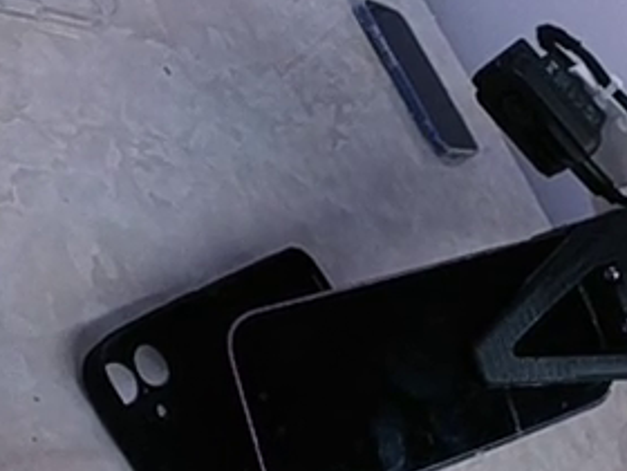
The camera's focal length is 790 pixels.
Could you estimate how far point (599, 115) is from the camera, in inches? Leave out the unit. 11.8
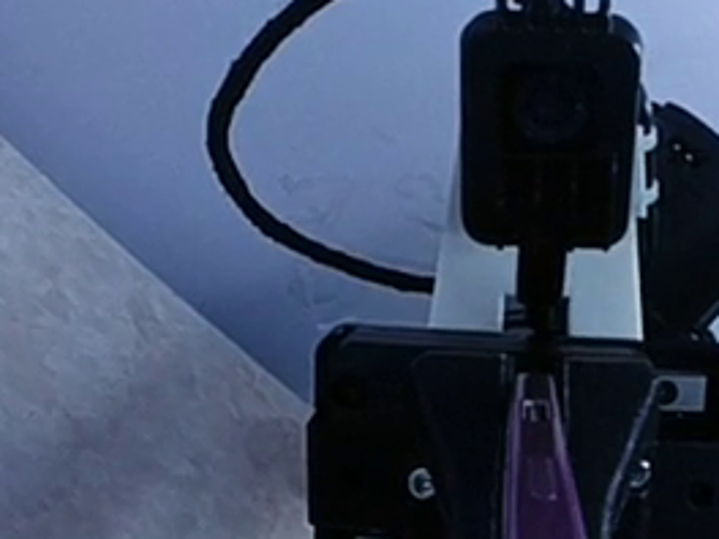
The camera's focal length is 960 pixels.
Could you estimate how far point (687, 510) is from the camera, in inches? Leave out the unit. 8.1
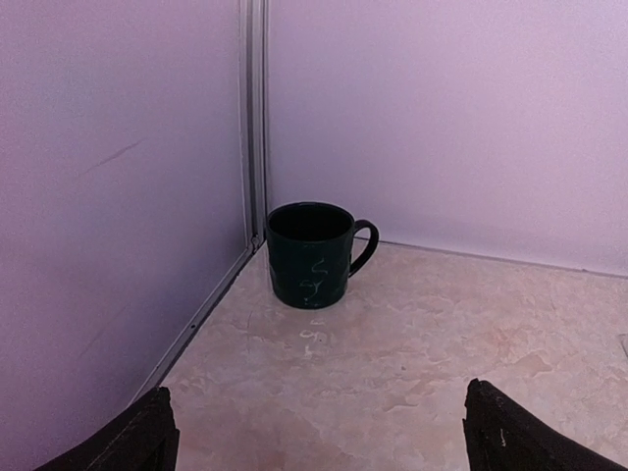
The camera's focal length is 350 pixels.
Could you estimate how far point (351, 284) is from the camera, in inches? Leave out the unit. 15.6
